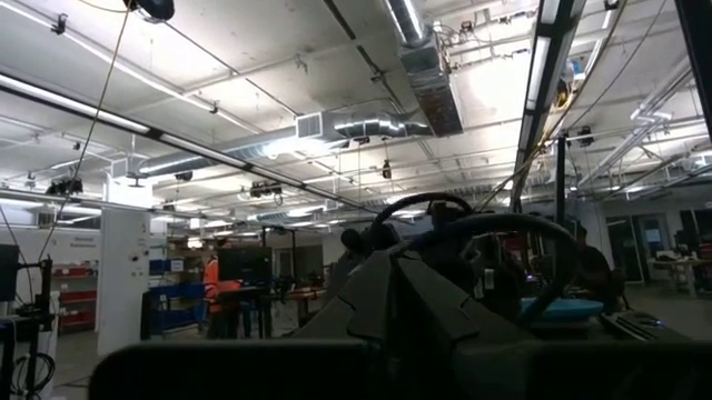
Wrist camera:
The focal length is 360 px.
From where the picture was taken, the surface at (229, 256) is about 455.8 cm away.
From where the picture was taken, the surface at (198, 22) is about 273.2 cm away.
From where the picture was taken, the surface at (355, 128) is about 375.3 cm away.
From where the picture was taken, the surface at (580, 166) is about 507.7 cm away.
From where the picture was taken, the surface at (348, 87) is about 365.0 cm away.
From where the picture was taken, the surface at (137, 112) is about 378.8 cm away.
